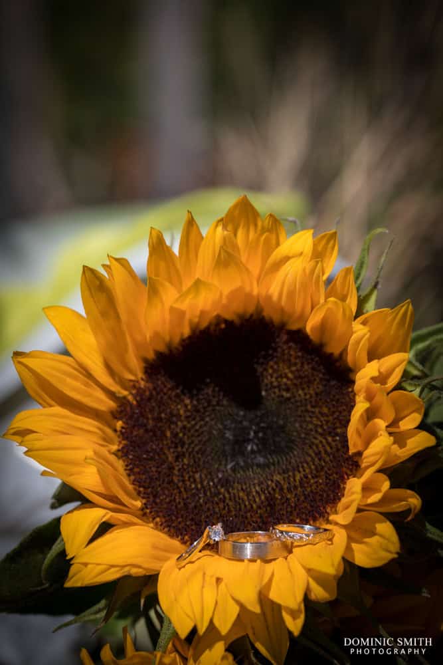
<question>Say the depth of point (58, 446).</question>
<answer>Roughly 12.6 inches</answer>
<question>Say the depth of the yellow petal near (107, 323).</question>
<answer>Roughly 13.0 inches</answer>
<question>Say the depth of the green sepal near (373, 288).</question>
<answer>Roughly 12.8 inches</answer>
<question>Say the depth of the dark flower center.</question>
<answer>Roughly 13.7 inches</answer>
